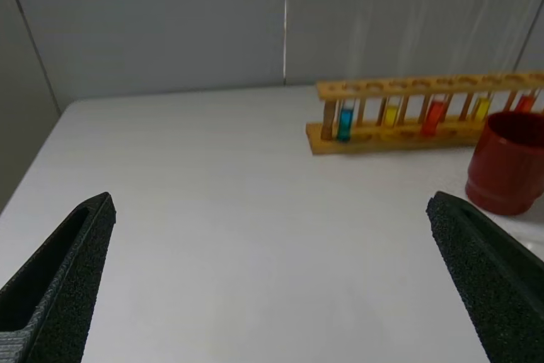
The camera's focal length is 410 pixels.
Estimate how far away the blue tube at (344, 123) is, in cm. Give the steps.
Physical size ≈ 4.5 cm
Edge pixels: (342, 141), (346, 107)
Size in pixels = √((346 − 342)² + (141 − 107)²) = 34 px
Depth = focal length × physical size / size in pixels = 410 × 4.5 / 34 = 54.3 cm
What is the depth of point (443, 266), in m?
0.392
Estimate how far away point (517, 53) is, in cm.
68.2
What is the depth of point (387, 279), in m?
0.384
